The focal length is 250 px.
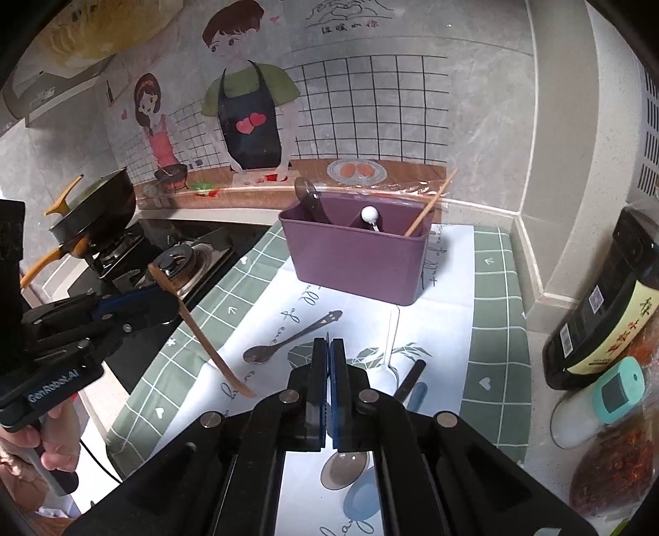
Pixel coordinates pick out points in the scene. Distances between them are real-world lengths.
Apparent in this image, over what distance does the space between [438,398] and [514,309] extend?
0.509 ft

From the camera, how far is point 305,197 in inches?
13.84

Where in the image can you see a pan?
(95, 210)

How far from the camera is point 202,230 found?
56.6 centimetres

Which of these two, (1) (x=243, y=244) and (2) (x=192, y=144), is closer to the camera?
(1) (x=243, y=244)

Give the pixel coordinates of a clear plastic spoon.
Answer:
(389, 342)

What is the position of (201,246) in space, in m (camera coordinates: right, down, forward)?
(-0.275, -0.073, 0.496)

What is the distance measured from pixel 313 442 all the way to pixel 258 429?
17mm

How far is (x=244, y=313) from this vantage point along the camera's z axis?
35.6cm

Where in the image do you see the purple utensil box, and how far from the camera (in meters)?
(356, 257), 0.303 meters

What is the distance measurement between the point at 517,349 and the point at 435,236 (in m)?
0.247

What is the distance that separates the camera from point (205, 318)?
0.345 m

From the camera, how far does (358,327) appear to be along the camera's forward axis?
0.313 m

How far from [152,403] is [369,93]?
1.845 feet

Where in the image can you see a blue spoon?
(363,498)

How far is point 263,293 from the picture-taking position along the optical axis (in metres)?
0.380

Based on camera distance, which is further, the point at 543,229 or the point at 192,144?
the point at 192,144

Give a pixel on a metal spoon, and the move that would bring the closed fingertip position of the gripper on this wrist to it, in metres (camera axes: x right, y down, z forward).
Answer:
(288, 337), offset (-0.053, 0.037, 0.188)

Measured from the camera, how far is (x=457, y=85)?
0.857 ft

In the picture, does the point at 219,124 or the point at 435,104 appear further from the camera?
the point at 219,124

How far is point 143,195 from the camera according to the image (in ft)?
2.669

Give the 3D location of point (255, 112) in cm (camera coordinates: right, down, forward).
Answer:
(-15.0, -34.6, 42.5)
